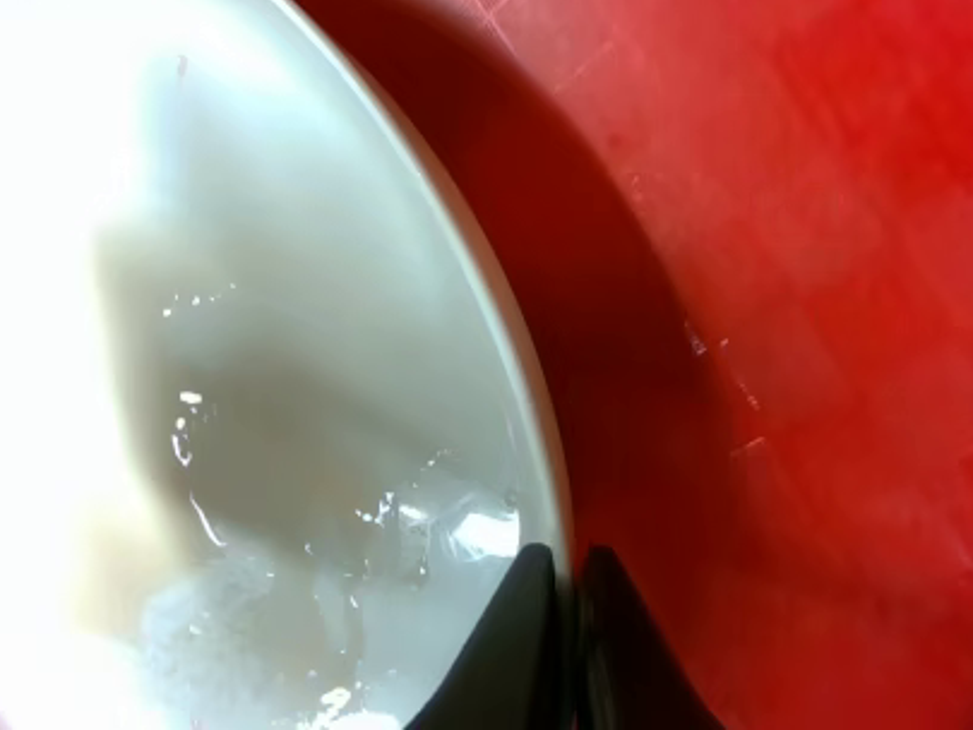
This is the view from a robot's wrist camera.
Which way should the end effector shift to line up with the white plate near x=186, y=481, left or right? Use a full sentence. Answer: From the hand's current position, the white plate near x=186, y=481 is to the left.
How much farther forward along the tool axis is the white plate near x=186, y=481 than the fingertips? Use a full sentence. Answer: Along the gripper's pointing direction, the white plate near x=186, y=481 lies ahead of the fingertips by 36 millimetres.
